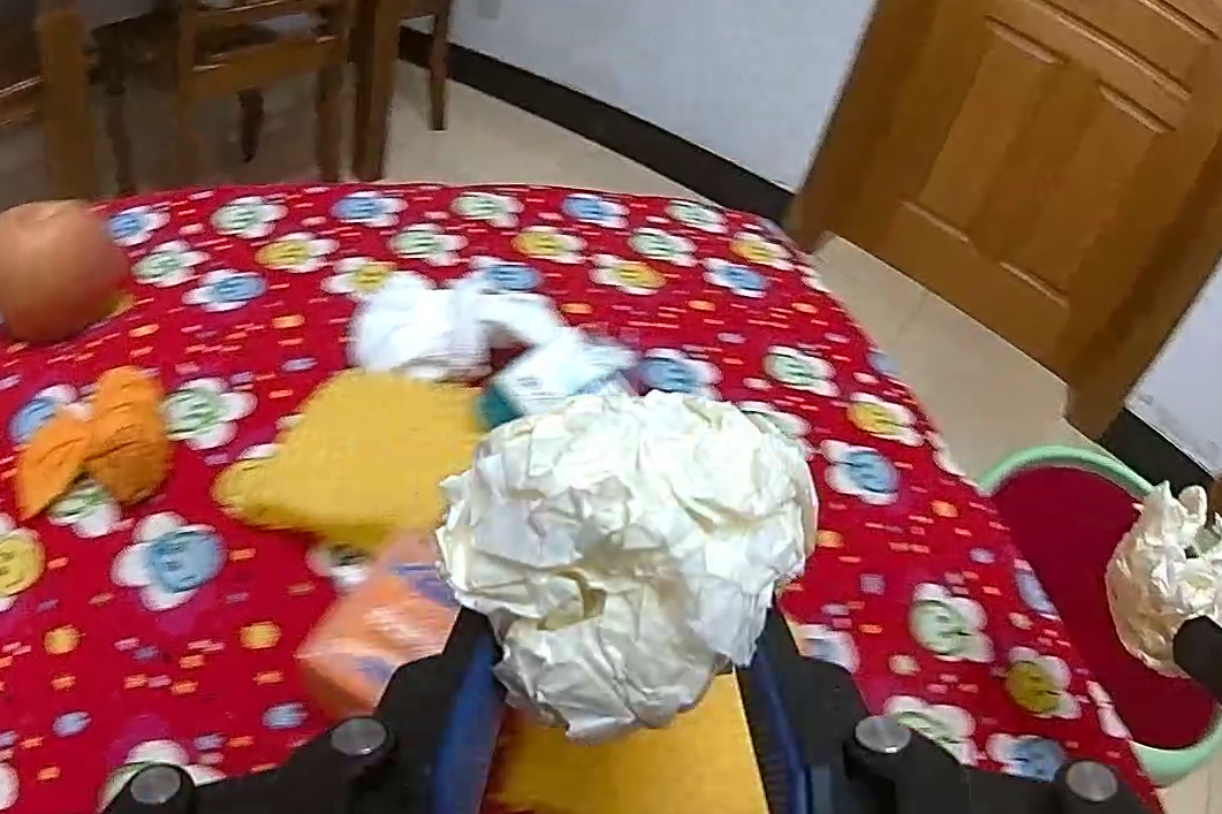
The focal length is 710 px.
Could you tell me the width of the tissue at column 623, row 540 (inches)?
2.2
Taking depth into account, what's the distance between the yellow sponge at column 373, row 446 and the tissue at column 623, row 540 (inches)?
6.2
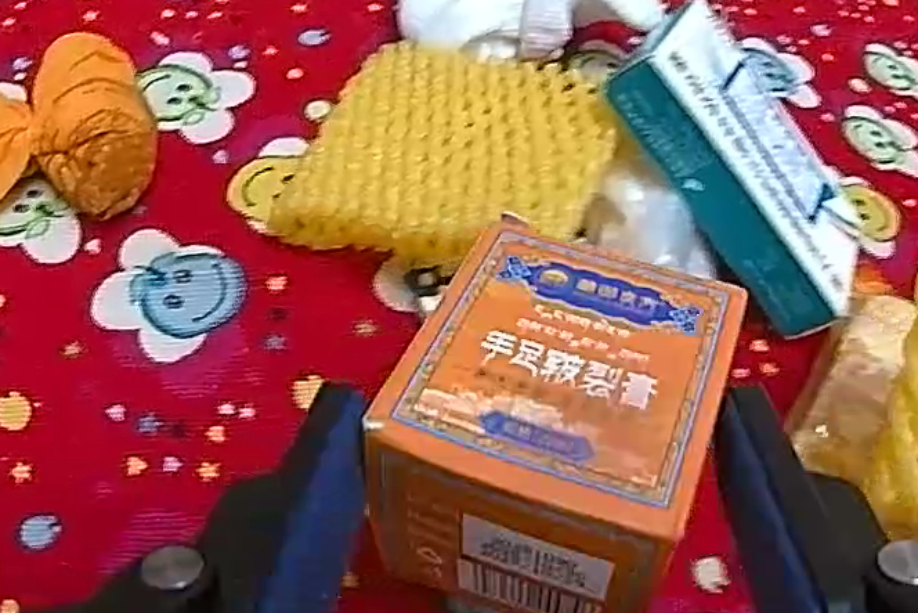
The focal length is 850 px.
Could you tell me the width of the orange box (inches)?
1.7
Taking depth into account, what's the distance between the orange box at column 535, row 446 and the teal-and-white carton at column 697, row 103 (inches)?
4.8
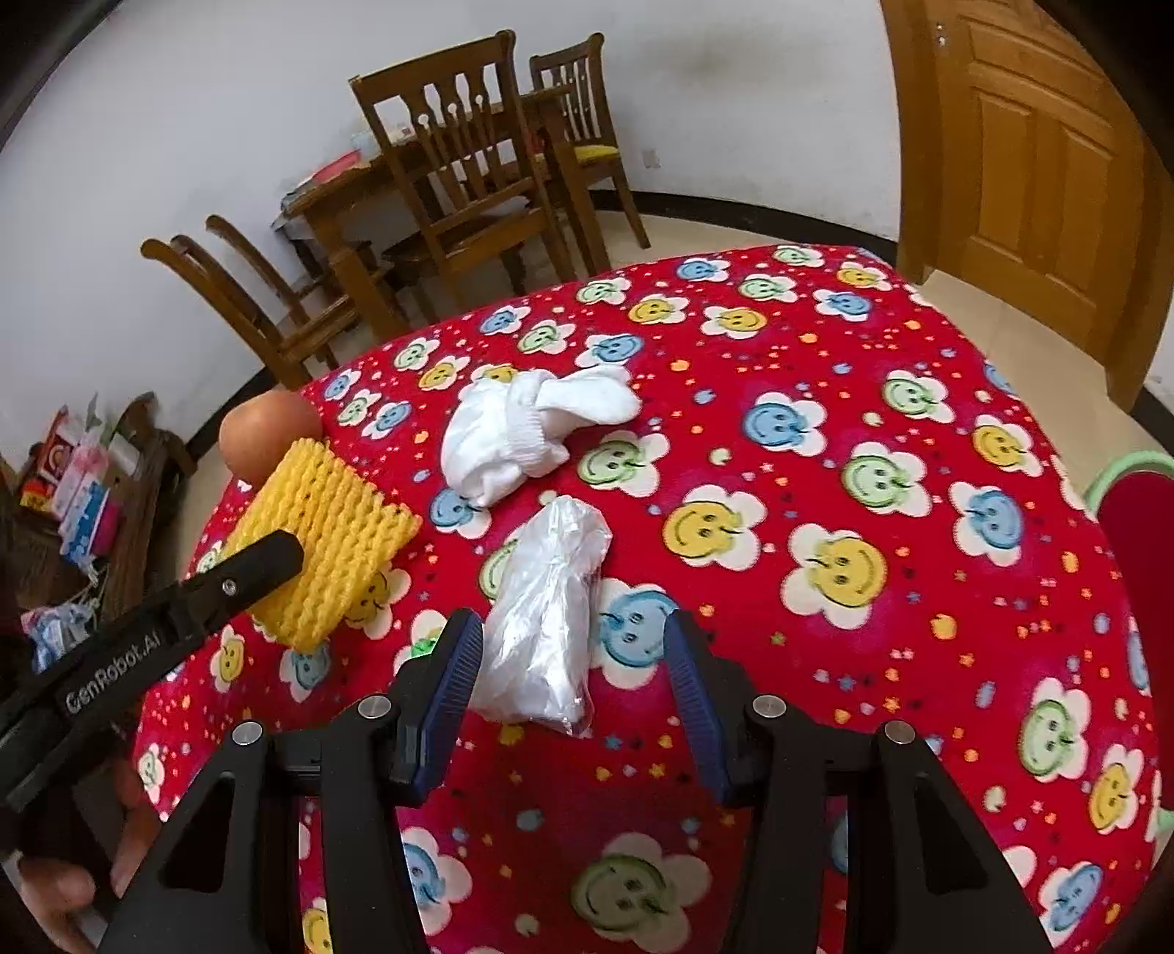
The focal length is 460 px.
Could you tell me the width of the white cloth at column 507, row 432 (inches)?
1.6
